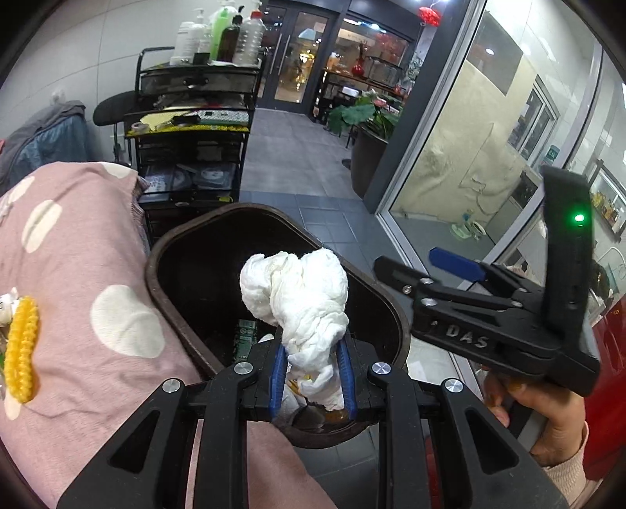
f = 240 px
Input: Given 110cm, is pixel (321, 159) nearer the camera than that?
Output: no
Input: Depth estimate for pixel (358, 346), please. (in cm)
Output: Depth: 9.4cm.
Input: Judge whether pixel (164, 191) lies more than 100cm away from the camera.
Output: no
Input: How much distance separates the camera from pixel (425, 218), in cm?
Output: Estimated at 170.7cm.
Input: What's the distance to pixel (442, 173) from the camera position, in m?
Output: It's 1.420m away.
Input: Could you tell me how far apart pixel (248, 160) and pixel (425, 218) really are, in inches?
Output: roughly 63.5in
